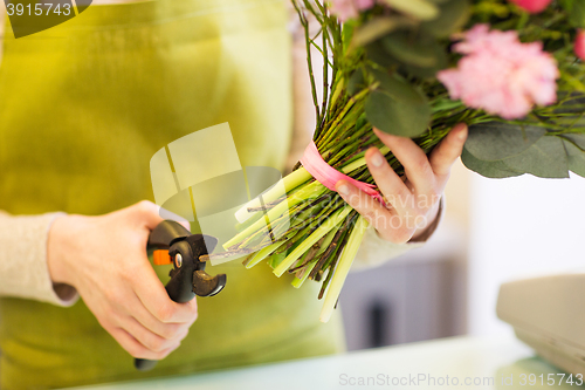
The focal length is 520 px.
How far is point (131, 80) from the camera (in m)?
0.59
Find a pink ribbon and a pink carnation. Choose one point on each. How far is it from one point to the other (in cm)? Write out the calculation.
Pink ribbon: at (331, 172), depth ≈ 38.1 cm
Pink carnation: at (501, 73), depth ≈ 26.4 cm
Offset across the image ≈ 9.0 cm
Depth offset = 38.1 − 26.4 = 11.7 cm
Straight-line distance = √(offset across the image² + depth offset²) = √(9.0² + 11.7²) = 14.8 cm
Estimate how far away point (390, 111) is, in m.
0.31
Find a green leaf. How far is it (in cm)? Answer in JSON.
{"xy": [501, 139], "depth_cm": 33.5}
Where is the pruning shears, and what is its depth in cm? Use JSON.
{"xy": [184, 266], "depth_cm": 41.6}
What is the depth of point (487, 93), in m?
0.27
